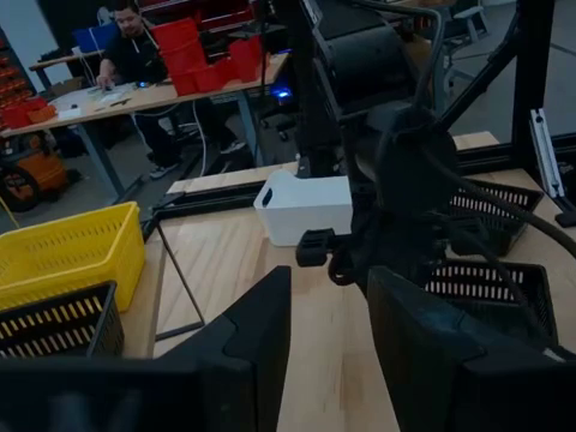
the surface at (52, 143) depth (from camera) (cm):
423.3
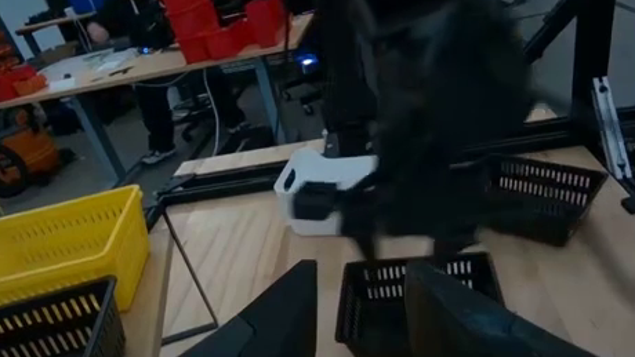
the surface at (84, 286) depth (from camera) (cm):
31.1
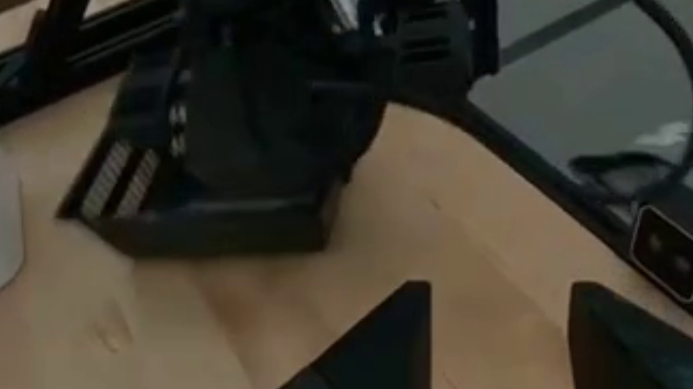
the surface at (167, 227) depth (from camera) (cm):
41.7
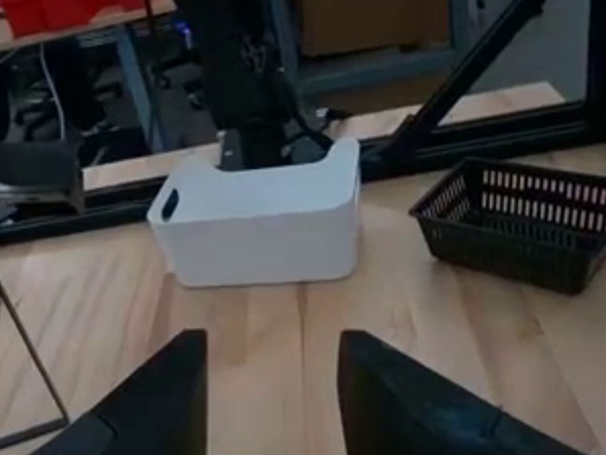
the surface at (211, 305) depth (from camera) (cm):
62.3
